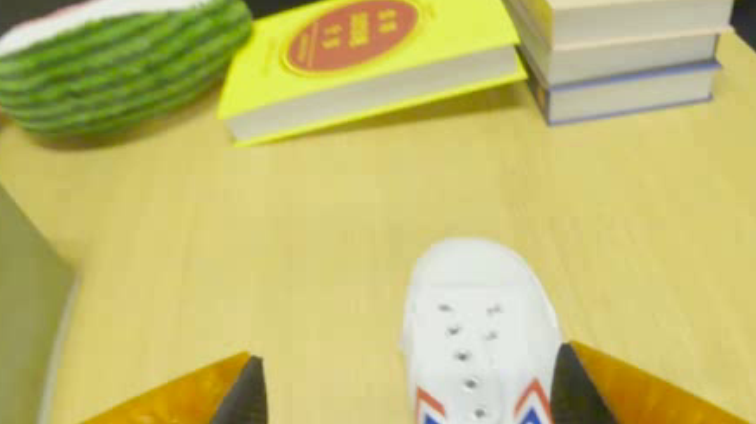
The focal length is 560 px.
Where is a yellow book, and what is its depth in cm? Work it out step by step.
Pixel: (400, 44)
Edge pixels: (224, 86), (509, 17)
Size in pixels = √((509 − 224)² + (86 − 17)²) = 293 px
True size ≈ 26.2 cm
Depth = focal length × true size ÷ size in pixels = 560 × 26.2 ÷ 293 = 50.1 cm
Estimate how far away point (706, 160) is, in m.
0.410
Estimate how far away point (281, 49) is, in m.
0.515
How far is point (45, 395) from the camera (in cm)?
27.1
